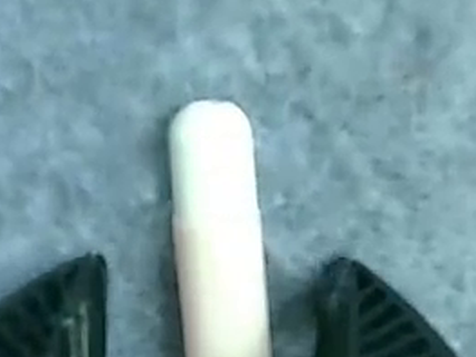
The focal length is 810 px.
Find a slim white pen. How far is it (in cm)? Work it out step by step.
Location: (212, 145)
Endpoints: (184, 331), (269, 330)
Apparent size = √((269 − 184)² + (331 − 330)²) = 85 px
Actual size ≈ 1.3 cm
Depth = focal length × actual size / apparent size = 810 × 1.3 / 85 = 12.4 cm
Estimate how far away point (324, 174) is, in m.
0.13
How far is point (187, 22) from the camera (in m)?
0.12
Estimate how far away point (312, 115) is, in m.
0.13
